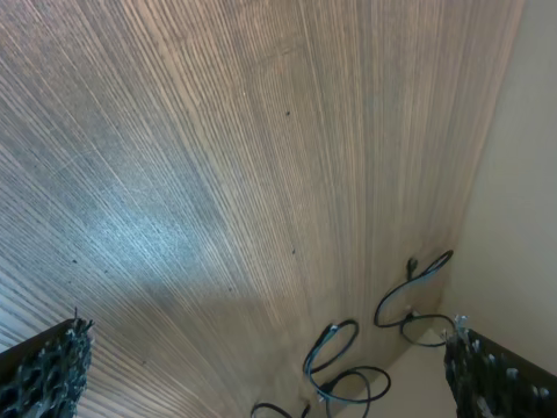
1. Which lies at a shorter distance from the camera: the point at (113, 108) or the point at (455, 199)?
The point at (113, 108)
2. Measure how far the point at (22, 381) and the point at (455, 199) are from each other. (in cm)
60.9 cm
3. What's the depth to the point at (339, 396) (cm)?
80.4 cm
